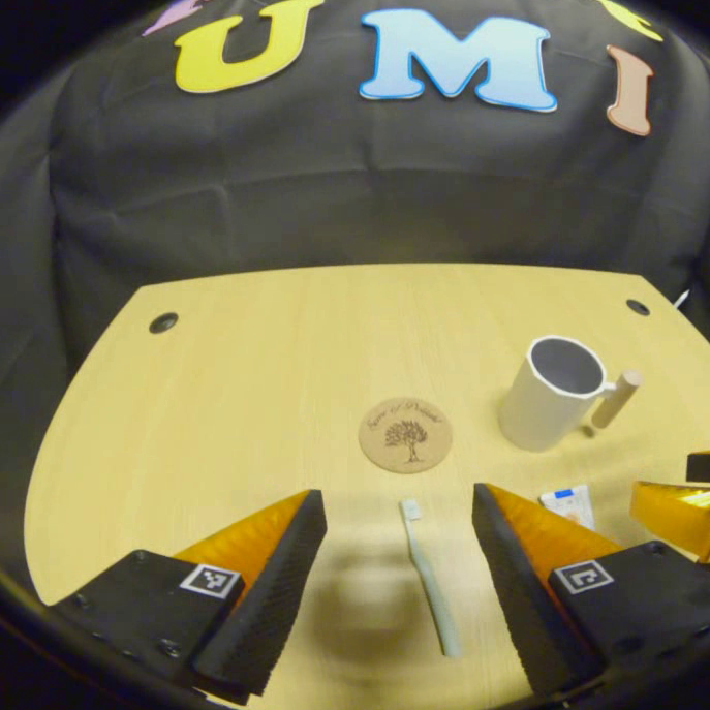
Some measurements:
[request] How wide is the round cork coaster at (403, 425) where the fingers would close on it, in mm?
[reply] about 95mm
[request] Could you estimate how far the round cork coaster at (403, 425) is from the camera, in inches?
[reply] about 13.4in
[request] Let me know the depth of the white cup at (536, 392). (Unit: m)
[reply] about 0.273m
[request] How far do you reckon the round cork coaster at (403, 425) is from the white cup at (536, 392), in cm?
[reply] about 14.3cm
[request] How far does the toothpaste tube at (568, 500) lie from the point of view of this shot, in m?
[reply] about 0.266m
